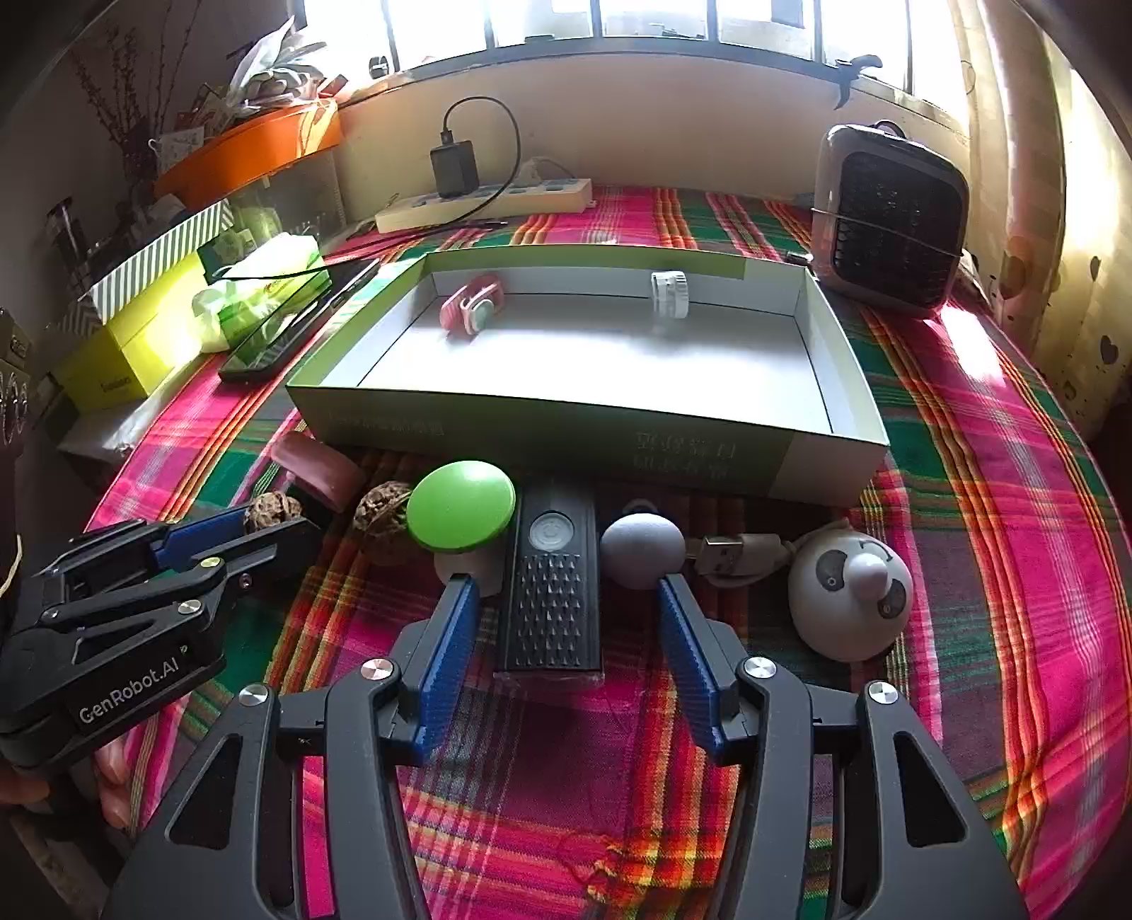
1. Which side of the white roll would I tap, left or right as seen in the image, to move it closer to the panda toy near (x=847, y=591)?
Left
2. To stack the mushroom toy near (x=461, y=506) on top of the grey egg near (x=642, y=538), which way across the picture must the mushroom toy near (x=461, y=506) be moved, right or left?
Right
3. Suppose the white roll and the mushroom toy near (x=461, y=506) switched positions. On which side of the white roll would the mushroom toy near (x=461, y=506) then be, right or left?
Right
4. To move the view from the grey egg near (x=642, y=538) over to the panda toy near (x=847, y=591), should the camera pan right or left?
Right
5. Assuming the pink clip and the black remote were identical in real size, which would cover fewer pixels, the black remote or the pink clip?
The pink clip
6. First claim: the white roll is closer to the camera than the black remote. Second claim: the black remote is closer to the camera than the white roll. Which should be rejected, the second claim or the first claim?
The first claim
